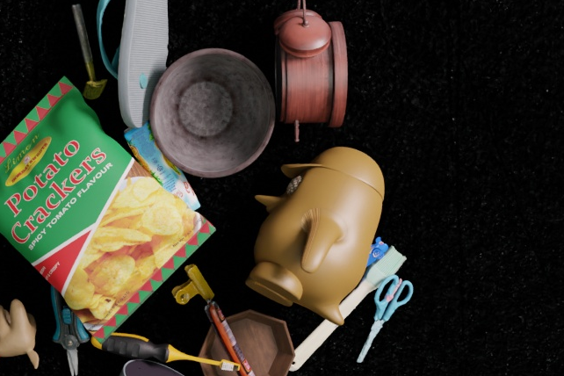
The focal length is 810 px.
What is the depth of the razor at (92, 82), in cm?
92.2
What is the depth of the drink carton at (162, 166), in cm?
97.8
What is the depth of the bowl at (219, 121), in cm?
95.0
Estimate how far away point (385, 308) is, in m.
1.085
